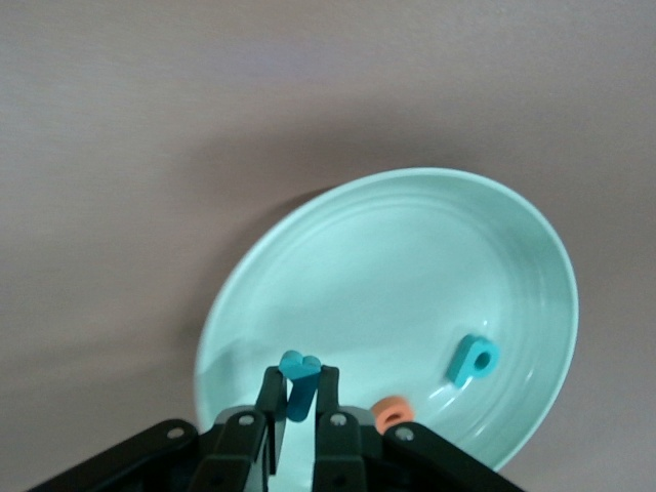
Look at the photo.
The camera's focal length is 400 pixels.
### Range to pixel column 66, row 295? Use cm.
17.8

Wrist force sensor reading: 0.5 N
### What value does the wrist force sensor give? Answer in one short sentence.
The wrist force sensor reads 0.5 N.

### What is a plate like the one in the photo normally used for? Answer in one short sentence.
It is normally used for serving or eating food.

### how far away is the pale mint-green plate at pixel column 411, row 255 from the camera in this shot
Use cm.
20.3

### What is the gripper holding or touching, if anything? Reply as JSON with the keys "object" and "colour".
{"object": "small block with a lobed end", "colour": "blue"}

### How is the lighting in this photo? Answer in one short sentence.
The lighting is soft and rather dim, with a blurred shadow beside the plate.

